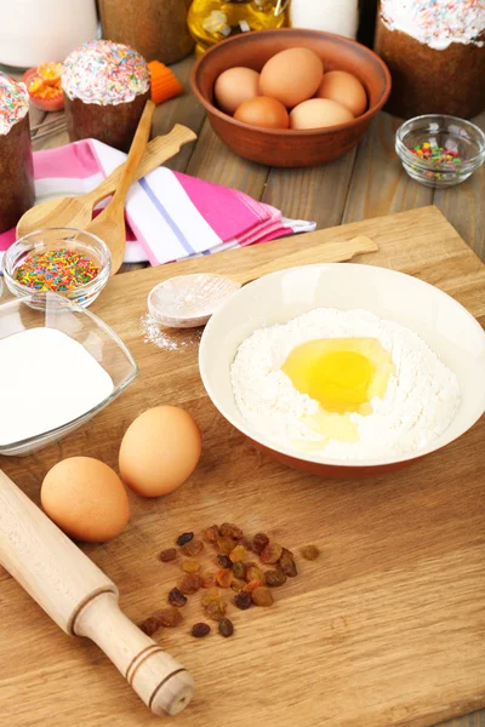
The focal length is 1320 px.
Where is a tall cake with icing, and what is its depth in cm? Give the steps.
Pixel: (104, 92)
Edges: (104, 40), (106, 143)
Span in pixels = √((106 - 104)² + (143 - 40)²) = 103 px
Physical span ≈ 9.1 cm
Distance = focal length × physical span / span in pixels = 1320 × 9.1 / 103 = 116.6 cm
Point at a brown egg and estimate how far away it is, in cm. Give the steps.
Pixel: (85, 499)
Edges: (50, 469), (121, 530)
Span in pixels = √((121 - 50)² + (530 - 469)²) = 94 px
Physical span ≈ 5.9 cm
Distance = focal length × physical span / span in pixels = 1320 × 5.9 / 94 = 82.9 cm
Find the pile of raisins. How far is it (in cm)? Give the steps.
Pixel: (224, 576)
Edges: (141, 624), (314, 545)
Span in pixels = √((314 - 141)² + (624 - 545)²) = 190 px
Physical span ≈ 12.0 cm
Distance = focal length × physical span / span in pixels = 1320 × 12.0 / 190 = 83.4 cm
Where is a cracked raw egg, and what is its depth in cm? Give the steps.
Pixel: (338, 382)
Edges: (308, 450), (359, 338)
Span in pixels = √((359 - 308)² + (450 - 338)²) = 123 px
Physical span ≈ 8.4 cm
Distance = focal length × physical span / span in pixels = 1320 × 8.4 / 123 = 90.1 cm
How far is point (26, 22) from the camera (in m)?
1.267
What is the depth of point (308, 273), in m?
0.958
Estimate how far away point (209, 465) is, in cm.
89.8
